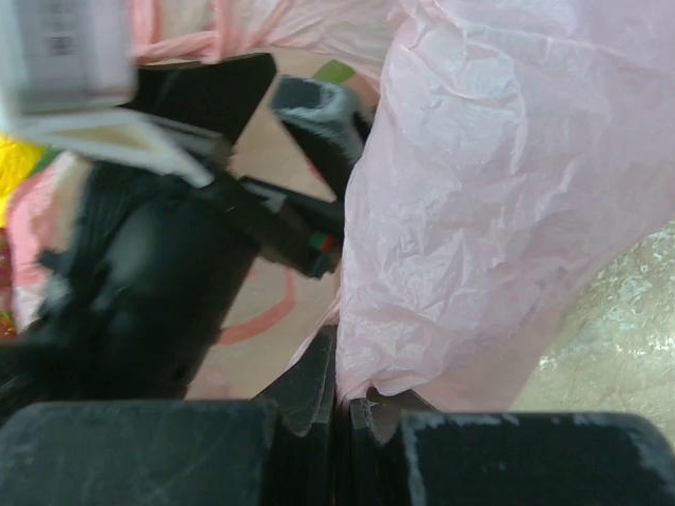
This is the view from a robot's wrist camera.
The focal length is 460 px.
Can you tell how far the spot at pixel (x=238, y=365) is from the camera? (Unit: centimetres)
35.4 centimeters
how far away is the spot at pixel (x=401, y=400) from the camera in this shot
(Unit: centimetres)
8.5 centimeters
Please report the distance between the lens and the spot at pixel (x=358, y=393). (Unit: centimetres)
8.8 centimeters
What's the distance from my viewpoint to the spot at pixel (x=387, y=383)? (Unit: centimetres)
9.3 centimeters
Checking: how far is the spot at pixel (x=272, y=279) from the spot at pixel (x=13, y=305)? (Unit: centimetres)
20.1 centimeters
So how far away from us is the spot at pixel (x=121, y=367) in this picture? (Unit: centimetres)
13.7 centimeters
